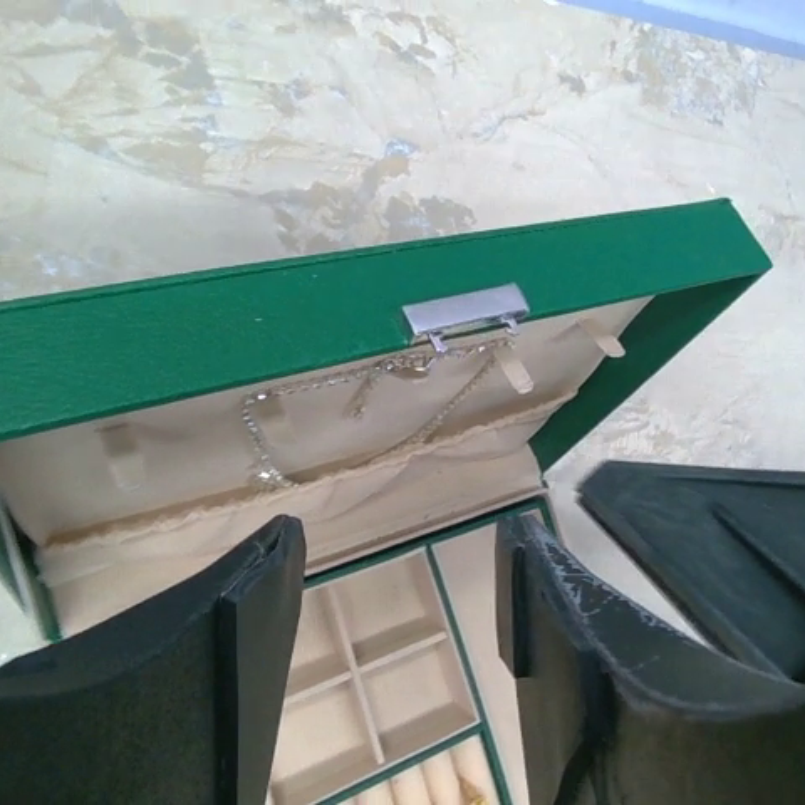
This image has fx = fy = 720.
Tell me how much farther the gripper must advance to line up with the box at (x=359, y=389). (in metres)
approx. 0.072 metres

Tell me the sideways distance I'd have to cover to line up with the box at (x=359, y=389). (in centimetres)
left: 1.9 centimetres

